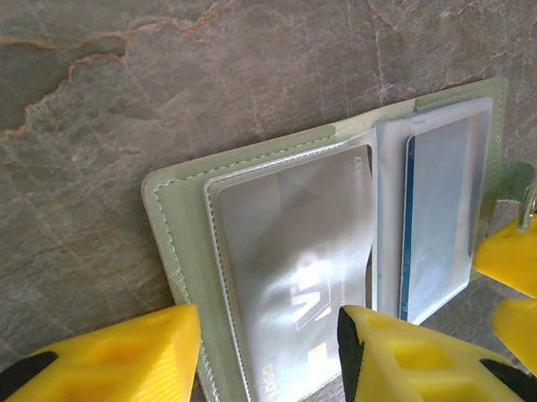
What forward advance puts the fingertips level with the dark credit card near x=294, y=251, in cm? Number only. 1.5
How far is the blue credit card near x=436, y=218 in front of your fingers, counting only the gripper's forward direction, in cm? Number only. 5.1
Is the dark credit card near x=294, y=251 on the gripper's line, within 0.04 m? Yes
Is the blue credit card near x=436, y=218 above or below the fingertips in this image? Above
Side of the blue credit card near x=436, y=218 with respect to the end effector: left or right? right
